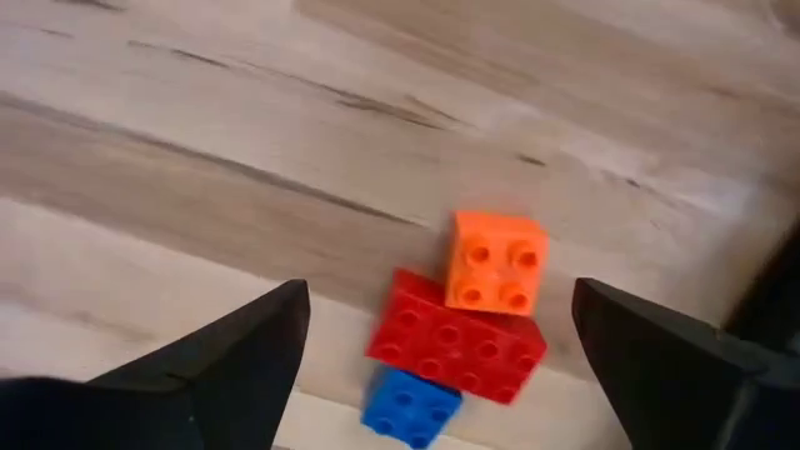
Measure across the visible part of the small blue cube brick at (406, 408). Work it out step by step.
True size: about 3.3 cm
Edge pixels: (371, 394), (444, 423)
Size in pixels = sqrt((444 - 371)^2 + (423 - 394)^2) = 79 px
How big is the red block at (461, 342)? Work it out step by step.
True size: about 6.1 cm
Edge pixels: (386, 313), (531, 370)
Size in pixels = sqrt((531 - 386)^2 + (370 - 313)^2) = 156 px
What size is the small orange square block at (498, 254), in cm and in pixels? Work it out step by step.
True size: about 3.5 cm
Edge pixels: (492, 311), (503, 217)
Size in pixels = sqrt((503 - 492)^2 + (311 - 217)^2) = 95 px
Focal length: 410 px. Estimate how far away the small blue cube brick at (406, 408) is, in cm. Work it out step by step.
Distance from the camera = focal length * true size / size in pixels = 410 * 3.3 / 79 = 17.1 cm
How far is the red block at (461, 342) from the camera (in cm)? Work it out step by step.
Distance from the camera = focal length * true size / size in pixels = 410 * 6.1 / 156 = 16.0 cm
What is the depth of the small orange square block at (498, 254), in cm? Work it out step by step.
Distance from the camera = focal length * true size / size in pixels = 410 * 3.5 / 95 = 15.1 cm
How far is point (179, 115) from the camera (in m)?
0.15
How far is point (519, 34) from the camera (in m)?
0.14
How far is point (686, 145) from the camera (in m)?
0.15
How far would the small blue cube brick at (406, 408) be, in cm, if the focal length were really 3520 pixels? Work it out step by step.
Distance from the camera = focal length * true size / size in pixels = 3520 * 3.3 / 79 = 147.0 cm
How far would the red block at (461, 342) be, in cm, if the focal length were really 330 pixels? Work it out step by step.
Distance from the camera = focal length * true size / size in pixels = 330 * 6.1 / 156 = 12.9 cm
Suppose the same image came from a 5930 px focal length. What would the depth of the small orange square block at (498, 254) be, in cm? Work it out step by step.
Distance from the camera = focal length * true size / size in pixels = 5930 * 3.5 / 95 = 218.5 cm
